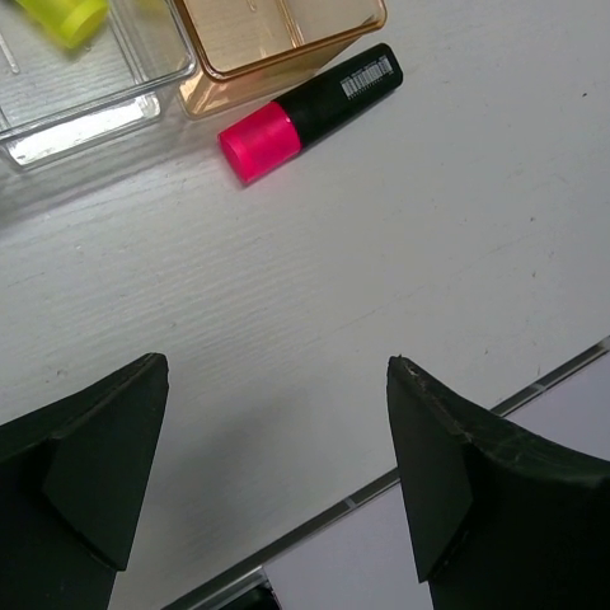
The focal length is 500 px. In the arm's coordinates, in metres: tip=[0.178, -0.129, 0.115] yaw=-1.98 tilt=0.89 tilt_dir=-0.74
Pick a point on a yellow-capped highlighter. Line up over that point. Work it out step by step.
Yellow-capped highlighter: pixel (71, 22)
Where the gripper would land: (203, 330)
Error right in the picture: about -0.058 m
Error up in the picture: about 0.131 m
Picture right, in the arm's axes = (cos(yaw), sin(yaw)) = (cos(-1.98), sin(-1.98)) = (-0.398, -0.917)
Picture up, in the arm's axes = (-sin(yaw), cos(yaw)) = (0.917, -0.398)
Move = error right * picture right + error up * picture up = -0.058 * (-0.398, -0.917) + 0.131 * (0.917, -0.398) = (0.143, 0.001) m
Target = tip + move = (0.178, -0.129) + (0.143, 0.001) = (0.321, -0.128) m
Distance to move = sqrt(0.143^2 + 0.001^2) = 0.143 m
Lined up before the move (within 0.02 m)? 0.143 >= 0.02, so no
